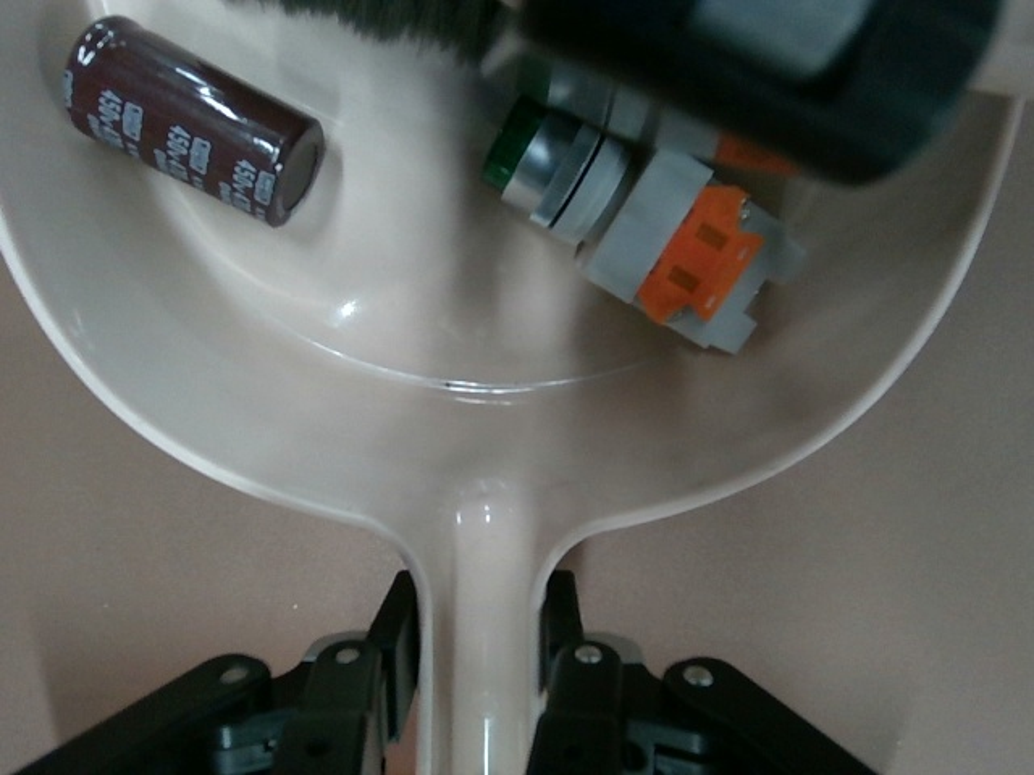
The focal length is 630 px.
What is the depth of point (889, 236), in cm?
14.8
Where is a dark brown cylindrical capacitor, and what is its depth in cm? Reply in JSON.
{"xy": [141, 96], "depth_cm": 14.7}
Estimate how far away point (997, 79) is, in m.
0.131
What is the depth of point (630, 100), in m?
0.141
